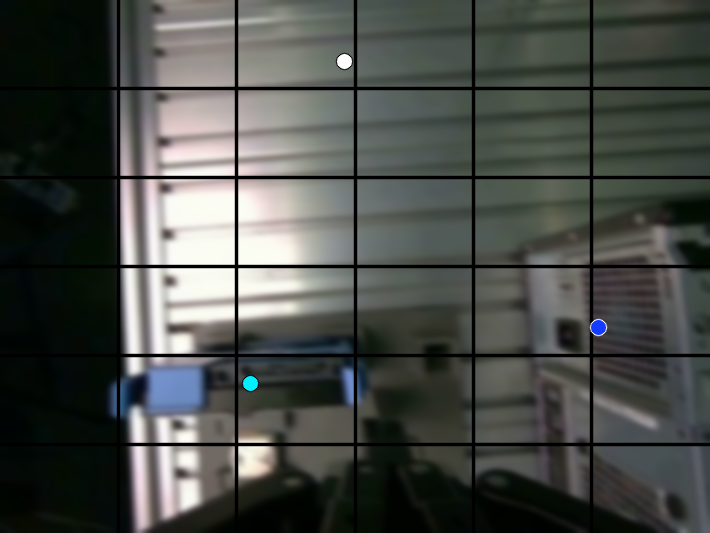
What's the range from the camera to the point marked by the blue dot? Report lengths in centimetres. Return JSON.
{"value_cm": 28.5}
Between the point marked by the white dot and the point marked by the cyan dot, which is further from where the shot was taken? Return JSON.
{"value": "point marked by the white dot"}
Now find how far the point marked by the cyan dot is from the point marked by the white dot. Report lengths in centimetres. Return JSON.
{"value_cm": 29.1}
